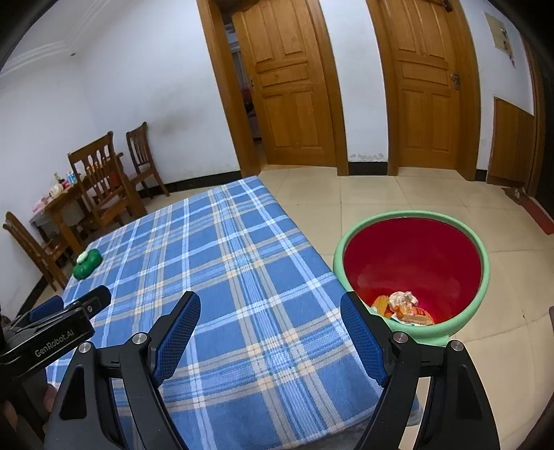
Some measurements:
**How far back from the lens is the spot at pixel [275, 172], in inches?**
80.3 inches

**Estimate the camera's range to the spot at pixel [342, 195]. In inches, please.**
57.5 inches

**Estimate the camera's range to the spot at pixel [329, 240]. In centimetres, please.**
111.8 centimetres

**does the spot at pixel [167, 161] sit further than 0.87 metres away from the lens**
yes

